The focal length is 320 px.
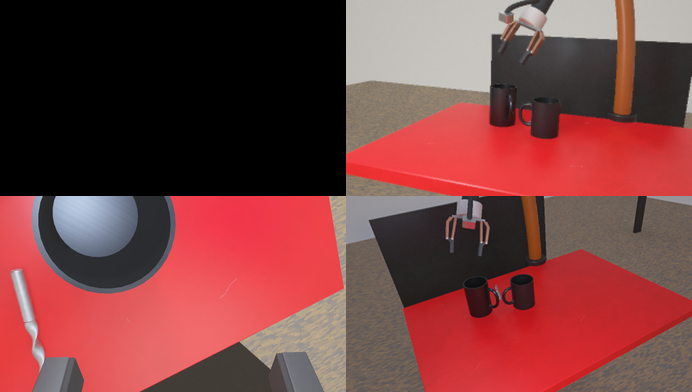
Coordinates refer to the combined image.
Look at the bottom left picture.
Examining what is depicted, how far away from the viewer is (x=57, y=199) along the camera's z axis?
0.833 feet

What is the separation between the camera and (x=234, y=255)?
316 mm

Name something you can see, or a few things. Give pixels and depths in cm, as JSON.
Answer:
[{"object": "mug", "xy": [104, 238], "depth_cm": 27.2}]

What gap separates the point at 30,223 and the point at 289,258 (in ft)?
0.829

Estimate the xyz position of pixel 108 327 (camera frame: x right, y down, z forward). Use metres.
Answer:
(-0.060, 0.031, 0.300)

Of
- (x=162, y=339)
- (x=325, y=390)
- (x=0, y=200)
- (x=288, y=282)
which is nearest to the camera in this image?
(x=0, y=200)

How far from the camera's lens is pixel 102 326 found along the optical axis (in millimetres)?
298

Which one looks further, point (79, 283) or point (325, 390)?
point (325, 390)

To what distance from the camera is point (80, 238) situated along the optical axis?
0.267 metres

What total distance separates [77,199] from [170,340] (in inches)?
6.26

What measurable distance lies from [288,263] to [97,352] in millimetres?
216

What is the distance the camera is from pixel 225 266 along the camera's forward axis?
0.317 metres

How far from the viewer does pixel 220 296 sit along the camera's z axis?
12.78 inches

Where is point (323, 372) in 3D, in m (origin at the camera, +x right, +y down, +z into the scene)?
(0.794, 0.413, 1.669)

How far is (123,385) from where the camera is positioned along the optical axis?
1.056 ft

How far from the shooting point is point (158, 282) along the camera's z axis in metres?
0.301

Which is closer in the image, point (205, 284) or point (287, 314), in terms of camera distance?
point (205, 284)

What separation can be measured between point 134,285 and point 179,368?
0.175 m
